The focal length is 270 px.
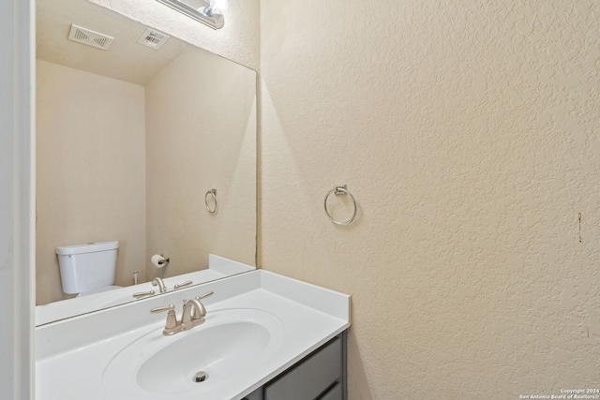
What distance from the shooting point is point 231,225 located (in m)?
1.33

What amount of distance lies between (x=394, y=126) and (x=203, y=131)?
836 mm

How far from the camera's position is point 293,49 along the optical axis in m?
1.19

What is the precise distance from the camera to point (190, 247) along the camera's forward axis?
1207 mm

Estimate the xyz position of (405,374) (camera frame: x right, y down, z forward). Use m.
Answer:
(0.34, 0.56, 0.88)

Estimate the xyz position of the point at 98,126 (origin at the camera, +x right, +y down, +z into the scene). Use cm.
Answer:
(-72, -26, 96)

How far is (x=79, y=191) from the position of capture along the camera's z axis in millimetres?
924

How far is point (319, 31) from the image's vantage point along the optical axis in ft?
3.58

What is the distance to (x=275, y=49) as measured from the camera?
50.4 inches

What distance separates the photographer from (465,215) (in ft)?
2.48

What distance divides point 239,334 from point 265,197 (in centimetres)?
62

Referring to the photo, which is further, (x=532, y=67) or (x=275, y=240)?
(x=275, y=240)

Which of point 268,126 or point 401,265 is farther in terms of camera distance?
point 268,126

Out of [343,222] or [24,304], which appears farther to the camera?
[343,222]

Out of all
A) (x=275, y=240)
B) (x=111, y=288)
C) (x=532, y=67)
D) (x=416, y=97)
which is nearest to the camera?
(x=532, y=67)

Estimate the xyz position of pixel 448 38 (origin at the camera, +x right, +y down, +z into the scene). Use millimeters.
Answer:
(424, -460, 774)

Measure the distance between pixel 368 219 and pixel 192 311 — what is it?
71 cm

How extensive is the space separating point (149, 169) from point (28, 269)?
2.97 ft

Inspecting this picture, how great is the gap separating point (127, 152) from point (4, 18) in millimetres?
878

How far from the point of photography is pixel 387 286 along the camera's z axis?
917 millimetres

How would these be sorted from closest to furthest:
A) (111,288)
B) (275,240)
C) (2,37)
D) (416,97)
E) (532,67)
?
(2,37)
(532,67)
(416,97)
(111,288)
(275,240)

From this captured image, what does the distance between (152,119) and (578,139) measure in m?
1.33

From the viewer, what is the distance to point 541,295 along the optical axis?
0.65 m
